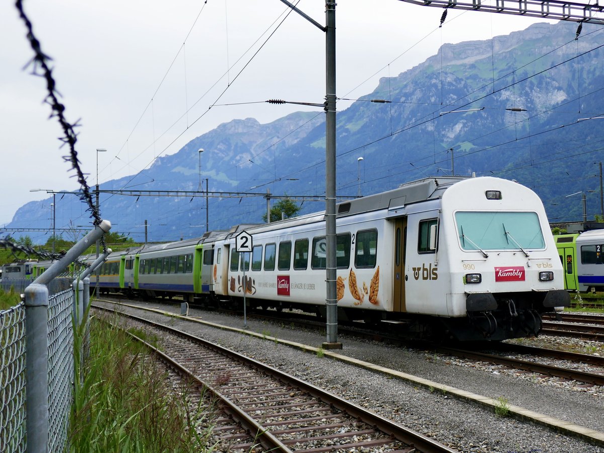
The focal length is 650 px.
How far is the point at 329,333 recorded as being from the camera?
41.8ft

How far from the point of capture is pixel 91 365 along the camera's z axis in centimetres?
705

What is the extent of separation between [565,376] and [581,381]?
11.0 inches

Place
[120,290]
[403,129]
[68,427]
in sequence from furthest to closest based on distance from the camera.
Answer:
1. [120,290]
2. [403,129]
3. [68,427]

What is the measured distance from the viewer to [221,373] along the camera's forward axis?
34.2 ft

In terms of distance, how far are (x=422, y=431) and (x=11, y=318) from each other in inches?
203

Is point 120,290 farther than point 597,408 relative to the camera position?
Yes

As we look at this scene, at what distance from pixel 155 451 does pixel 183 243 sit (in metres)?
27.9

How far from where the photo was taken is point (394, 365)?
1041cm

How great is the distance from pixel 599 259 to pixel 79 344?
2525cm

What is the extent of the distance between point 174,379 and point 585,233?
22.5 metres

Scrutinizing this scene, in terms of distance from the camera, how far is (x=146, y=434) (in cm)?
474

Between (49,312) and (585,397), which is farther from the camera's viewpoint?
(585,397)

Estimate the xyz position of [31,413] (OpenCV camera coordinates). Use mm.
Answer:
(-1006, 695, 2412)

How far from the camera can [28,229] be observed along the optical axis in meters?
41.8

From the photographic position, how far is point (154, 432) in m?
4.65

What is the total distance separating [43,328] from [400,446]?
4381 millimetres

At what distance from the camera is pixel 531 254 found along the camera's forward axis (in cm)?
1181

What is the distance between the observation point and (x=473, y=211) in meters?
11.8

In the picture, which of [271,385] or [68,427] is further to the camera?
[271,385]

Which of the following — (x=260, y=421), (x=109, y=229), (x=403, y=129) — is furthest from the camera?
(x=403, y=129)

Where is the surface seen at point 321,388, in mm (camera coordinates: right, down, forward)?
(270, 2225, 8922)

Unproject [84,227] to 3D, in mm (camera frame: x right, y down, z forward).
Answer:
(-4738, 11, 14115)
